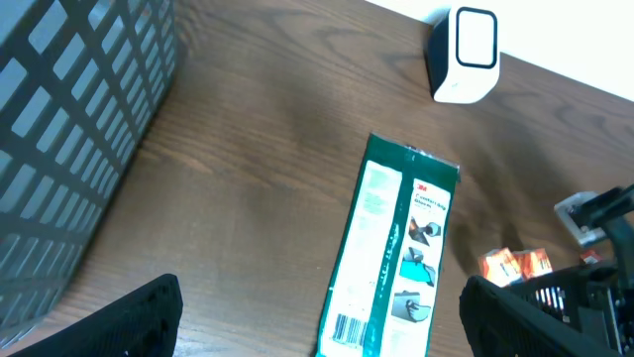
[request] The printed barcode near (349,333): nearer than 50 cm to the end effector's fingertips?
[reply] yep
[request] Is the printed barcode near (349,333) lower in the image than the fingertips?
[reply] yep
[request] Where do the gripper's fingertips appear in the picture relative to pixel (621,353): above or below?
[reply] above
